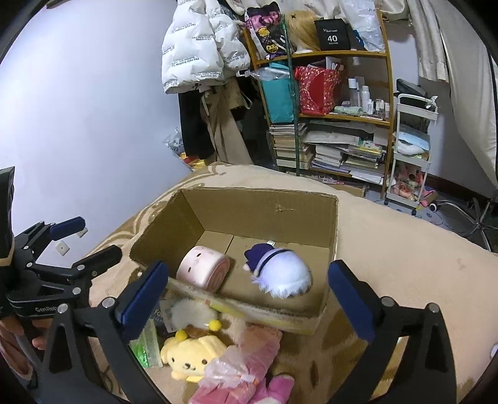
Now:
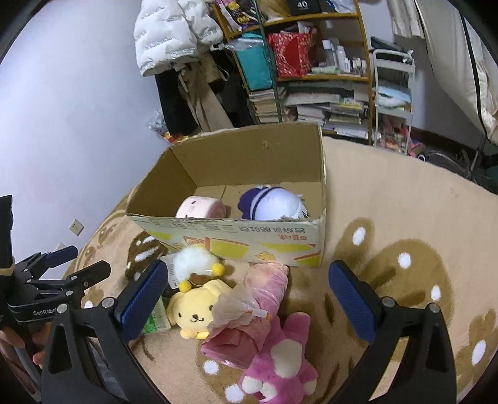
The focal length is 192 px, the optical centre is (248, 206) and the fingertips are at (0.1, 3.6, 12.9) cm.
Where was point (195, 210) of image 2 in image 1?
[199, 265]
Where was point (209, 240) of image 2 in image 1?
[210, 301]
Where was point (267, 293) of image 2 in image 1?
[258, 360]
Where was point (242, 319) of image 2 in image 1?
[230, 382]
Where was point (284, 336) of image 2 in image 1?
[266, 395]
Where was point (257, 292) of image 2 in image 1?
[248, 358]
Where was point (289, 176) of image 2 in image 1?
[299, 238]
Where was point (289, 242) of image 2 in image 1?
[286, 322]
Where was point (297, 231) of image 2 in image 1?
[297, 319]
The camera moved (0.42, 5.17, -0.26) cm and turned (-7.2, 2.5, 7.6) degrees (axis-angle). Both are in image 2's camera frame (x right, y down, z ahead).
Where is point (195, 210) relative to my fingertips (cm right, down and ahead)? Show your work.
Match in image 1: (199, 265)
Lens distortion: too large to triangulate
Depth by eye ~ 25.8 cm
Right of the camera ~ -7.3 cm
Down from the camera ~ 0.6 cm
From the fingertips = (right, down, depth) - fingertips = (-7.3, 0.6, 25.8) - (0.1, 3.6, 12.9) = (-7.4, -3.0, 12.9) cm
Between the fingers? no
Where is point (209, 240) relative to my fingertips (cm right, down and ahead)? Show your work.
Match in image 1: (210, 301)
Lens distortion: too large to triangulate
Depth by eye ~ 21.2 cm
Right of the camera = (x - centre x) * depth / focal length = (209 - 248) * 21.2 / 192 = -4.3 cm
Down from the camera = (y - centre y) * depth / focal length = (240 - 206) * 21.2 / 192 = 3.8 cm
From the fingertips = (right, down, depth) - fingertips = (-4.3, 3.8, 21.2) - (0.1, 3.6, 12.9) = (-4.4, 0.2, 8.3) cm
Between the fingers? no
